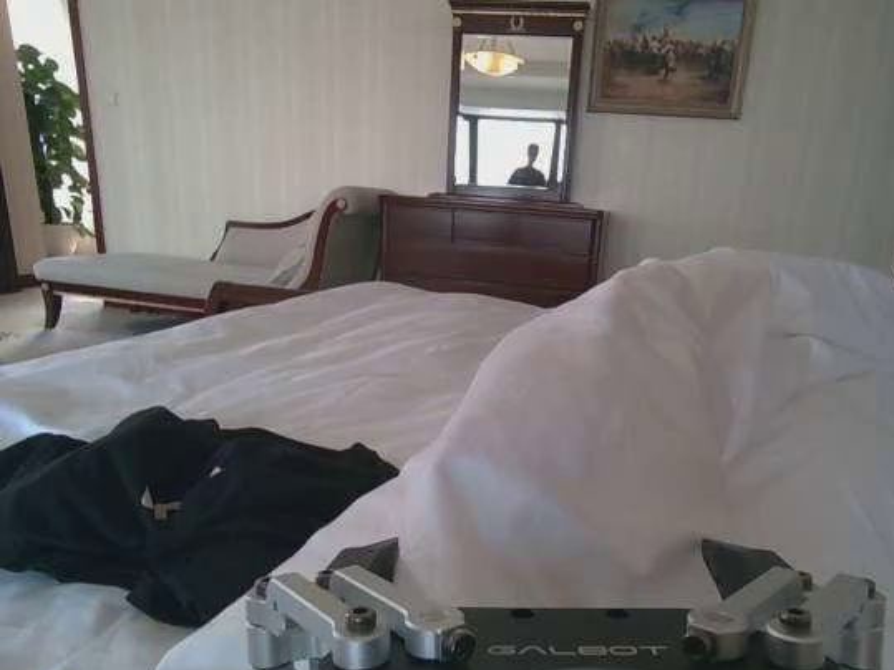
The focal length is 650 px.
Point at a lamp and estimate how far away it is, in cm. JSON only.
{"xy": [495, 58], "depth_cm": 338.8}
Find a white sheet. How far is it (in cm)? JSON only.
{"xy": [362, 364], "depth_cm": 102.0}
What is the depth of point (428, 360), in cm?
108.6
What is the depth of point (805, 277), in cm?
79.3
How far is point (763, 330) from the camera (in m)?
0.566
